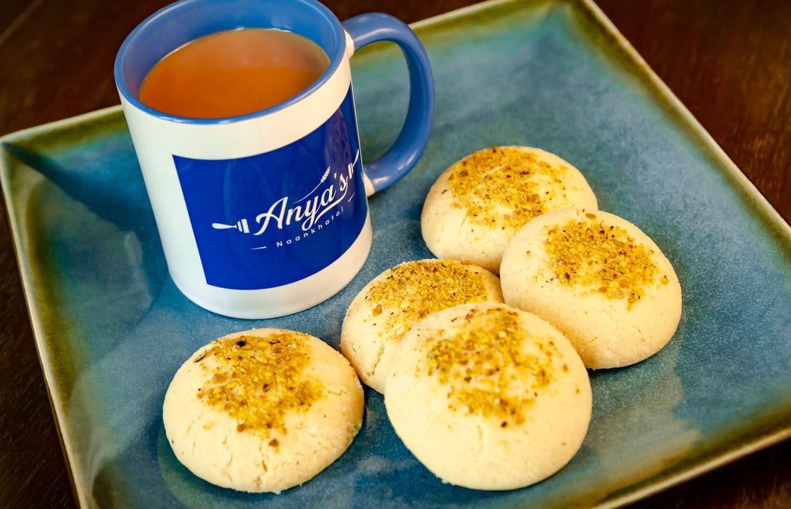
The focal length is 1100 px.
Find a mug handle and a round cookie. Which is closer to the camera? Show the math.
Mug handle: pixel (417, 95), depth ~ 43.2 cm
Round cookie: pixel (489, 395), depth ~ 33.2 cm
Depths: 33.2 < 43.2
Answer: round cookie
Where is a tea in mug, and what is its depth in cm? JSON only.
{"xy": [233, 74], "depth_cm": 38.7}
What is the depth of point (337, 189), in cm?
38.6
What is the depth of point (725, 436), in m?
0.343
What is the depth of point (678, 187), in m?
0.430
